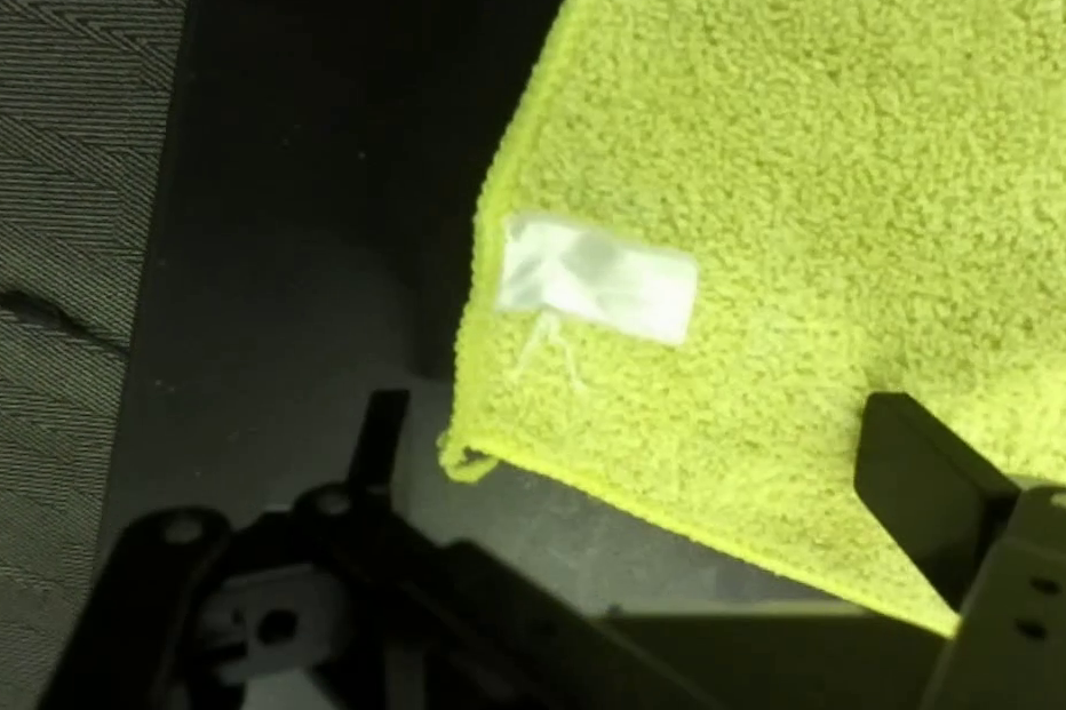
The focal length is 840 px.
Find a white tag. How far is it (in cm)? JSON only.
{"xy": [597, 279], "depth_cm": 16.4}
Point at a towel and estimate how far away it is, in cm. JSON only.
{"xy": [830, 174], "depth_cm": 15.3}
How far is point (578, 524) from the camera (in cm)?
18.3
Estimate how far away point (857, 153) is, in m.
0.151
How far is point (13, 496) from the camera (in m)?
1.154
